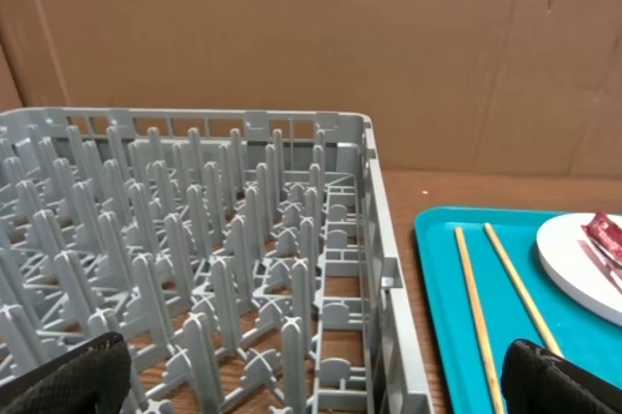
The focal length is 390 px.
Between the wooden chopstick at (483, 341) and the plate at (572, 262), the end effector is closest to the wooden chopstick.
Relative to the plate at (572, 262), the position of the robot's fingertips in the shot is lower.
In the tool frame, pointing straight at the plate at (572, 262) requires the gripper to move down.
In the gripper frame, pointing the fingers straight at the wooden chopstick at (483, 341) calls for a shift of 130 mm to the right and 149 mm down.
